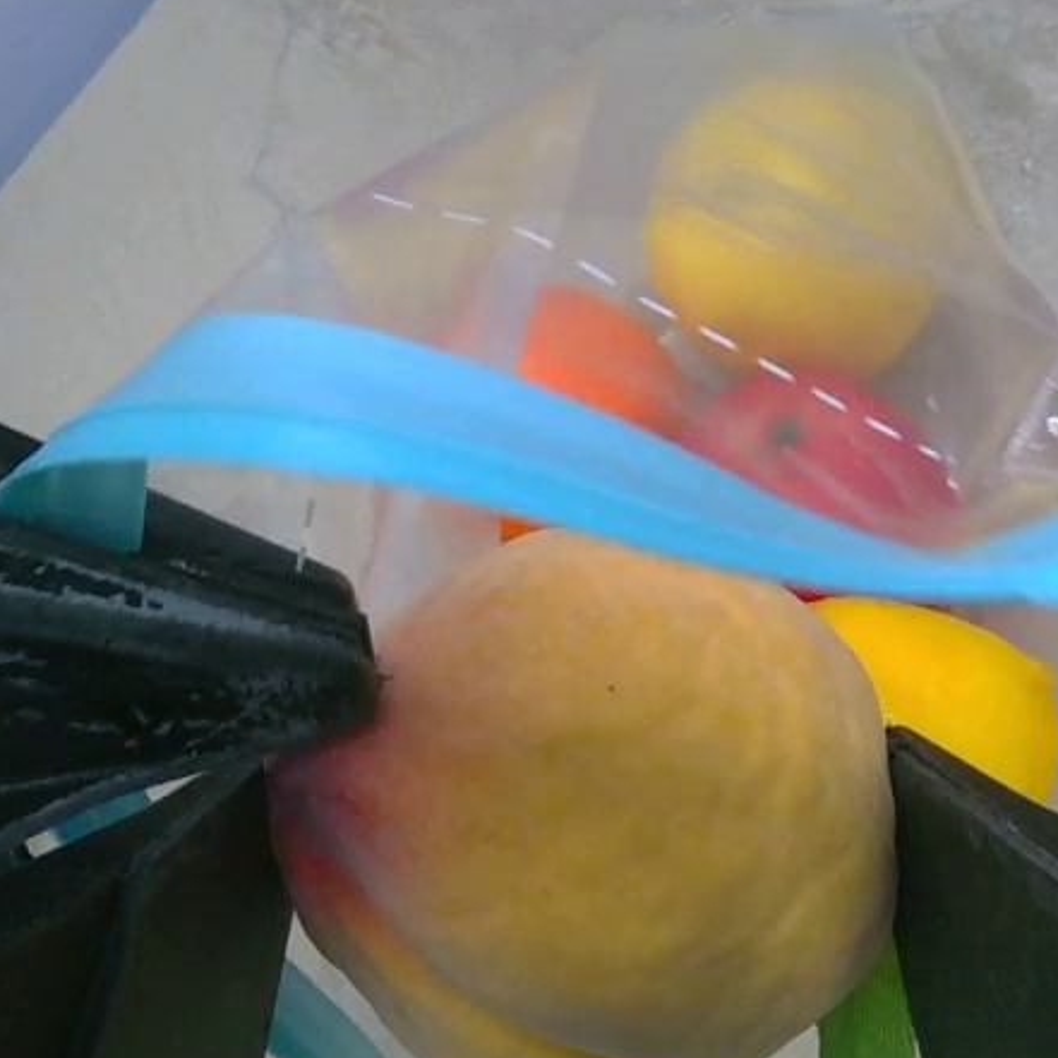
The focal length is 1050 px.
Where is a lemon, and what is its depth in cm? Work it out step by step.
Pixel: (807, 197)
Edges: (650, 213), (963, 237)
Size in the image = √((963 - 650)² + (237 - 213)²) = 314 px
True size ≈ 9.4 cm
Distance from the camera = focal length × true size / size in the image = 1050 × 9.4 / 314 = 31.4 cm
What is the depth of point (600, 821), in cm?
10.8
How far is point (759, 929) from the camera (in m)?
0.109
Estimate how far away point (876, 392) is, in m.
0.285
